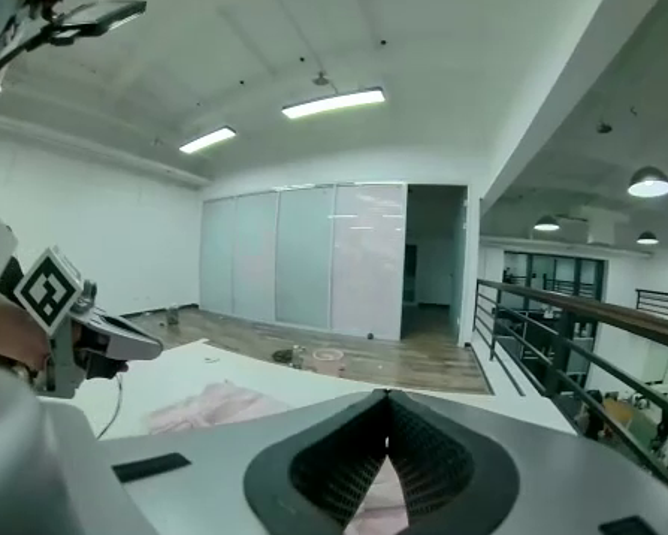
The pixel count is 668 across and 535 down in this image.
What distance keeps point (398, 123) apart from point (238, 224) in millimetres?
2770

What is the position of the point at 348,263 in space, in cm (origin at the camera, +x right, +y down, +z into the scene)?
(20.3, -5.2, 316.0)

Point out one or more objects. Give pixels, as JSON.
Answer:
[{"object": "cloth", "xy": [211, 410]}]

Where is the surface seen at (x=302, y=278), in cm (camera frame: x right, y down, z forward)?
(-44.8, 15.7, 328.0)

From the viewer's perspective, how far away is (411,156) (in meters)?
3.01

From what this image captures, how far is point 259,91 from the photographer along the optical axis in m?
3.02

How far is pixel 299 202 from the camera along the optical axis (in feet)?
10.63

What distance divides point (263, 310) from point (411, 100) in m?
3.71

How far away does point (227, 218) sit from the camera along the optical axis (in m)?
3.25

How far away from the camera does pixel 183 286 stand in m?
3.25

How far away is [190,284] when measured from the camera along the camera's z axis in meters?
3.26

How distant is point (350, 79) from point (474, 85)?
1589 mm

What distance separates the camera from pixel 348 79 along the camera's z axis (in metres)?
2.63

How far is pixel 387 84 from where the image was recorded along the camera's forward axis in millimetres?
2486

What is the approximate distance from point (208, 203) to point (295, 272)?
1.63 m
